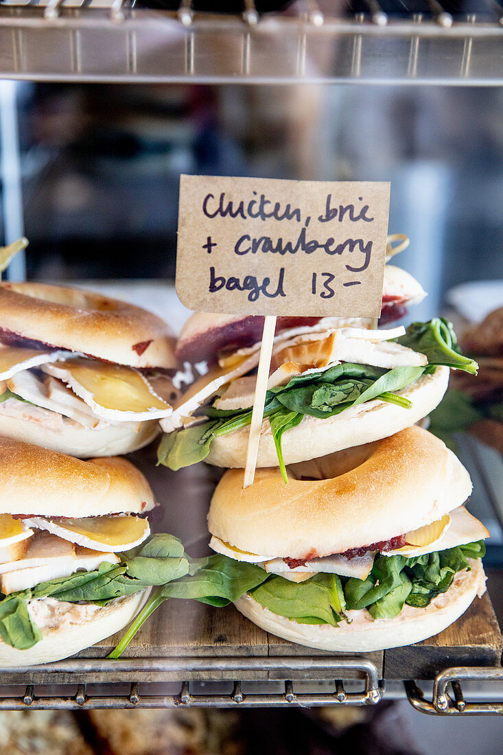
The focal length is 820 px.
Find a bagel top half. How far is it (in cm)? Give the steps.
Position in the image: (342, 499)
Edge pixels: (210, 526), (466, 472)
Size in the image = √((466 − 210)² + (526 − 472)²) = 262 px
True size ≈ 10.9 cm
Depth = focal length × true size / size in the image = 820 × 10.9 / 262 = 34.1 cm
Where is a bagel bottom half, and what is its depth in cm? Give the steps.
Position in the image: (375, 629)
Edge pixels: (256, 624), (483, 593)
Size in the image = √((483 − 256)² + (624 − 593)²) = 229 px
True size ≈ 9.6 cm
Depth = focal length × true size / size in the image = 820 × 9.6 / 229 = 34.4 cm
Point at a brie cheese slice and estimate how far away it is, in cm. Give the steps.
Position in the image: (97, 531)
Edge pixels: (25, 524), (148, 535)
Size in the image = √((148 − 25)² + (535 − 524)²) = 123 px
True size ≈ 5.2 cm
Depth = focal length × true size / size in the image = 820 × 5.2 / 123 = 34.7 cm
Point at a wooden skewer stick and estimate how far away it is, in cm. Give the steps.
Position in the image: (260, 399)
Edge pixels: (248, 487), (270, 315)
Size in the image = √((270 − 248)² + (487 − 315)²) = 173 px
True size ≈ 7.2 cm
Depth = focal length × true size / size in the image = 820 × 7.2 / 173 = 34.1 cm
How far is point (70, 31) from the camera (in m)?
0.298
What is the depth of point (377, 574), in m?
0.347
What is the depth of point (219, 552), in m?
0.354
